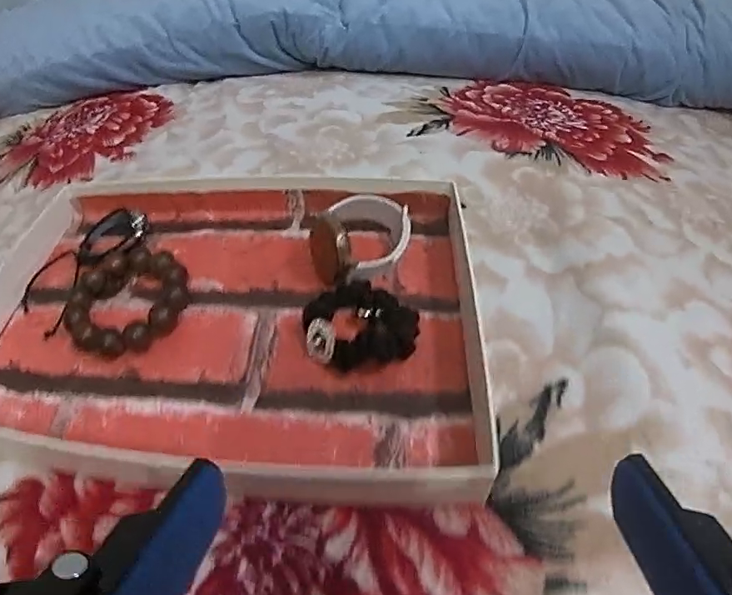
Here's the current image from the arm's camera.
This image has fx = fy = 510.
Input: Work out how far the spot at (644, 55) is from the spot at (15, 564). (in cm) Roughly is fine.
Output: 83 cm.
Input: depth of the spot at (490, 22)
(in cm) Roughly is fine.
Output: 60 cm.
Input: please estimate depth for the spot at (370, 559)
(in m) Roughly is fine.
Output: 0.21 m.
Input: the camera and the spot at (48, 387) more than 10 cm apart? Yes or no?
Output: Yes.
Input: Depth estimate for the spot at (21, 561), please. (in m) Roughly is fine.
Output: 0.19 m.
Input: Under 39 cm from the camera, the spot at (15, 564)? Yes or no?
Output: Yes.
